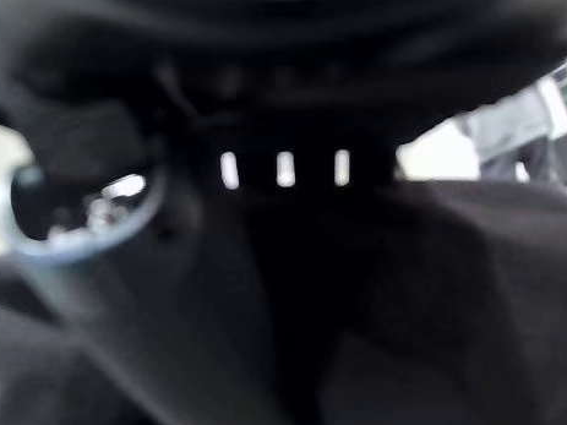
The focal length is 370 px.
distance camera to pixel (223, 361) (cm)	7.0
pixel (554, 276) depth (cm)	6.9
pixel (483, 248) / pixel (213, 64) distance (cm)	6.2
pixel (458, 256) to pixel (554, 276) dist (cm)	1.8
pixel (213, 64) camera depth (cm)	5.6
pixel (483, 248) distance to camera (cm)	7.4
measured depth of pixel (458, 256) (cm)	7.4
